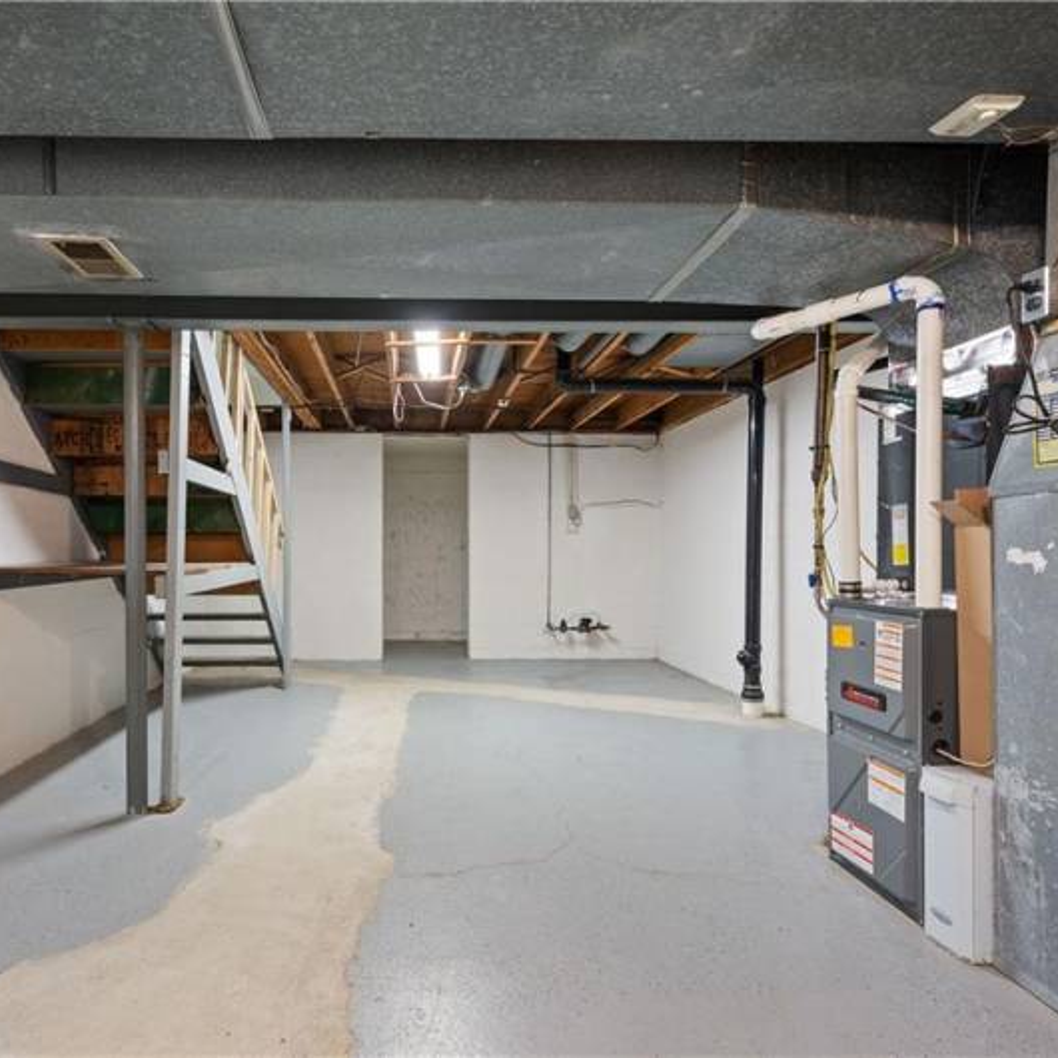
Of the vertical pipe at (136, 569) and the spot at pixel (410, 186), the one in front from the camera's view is the spot at pixel (410, 186).
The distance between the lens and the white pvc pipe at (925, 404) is 240 centimeters.
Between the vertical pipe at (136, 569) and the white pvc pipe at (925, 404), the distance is 286 centimeters.
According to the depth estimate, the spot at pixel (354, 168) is 218 centimeters from the camera.
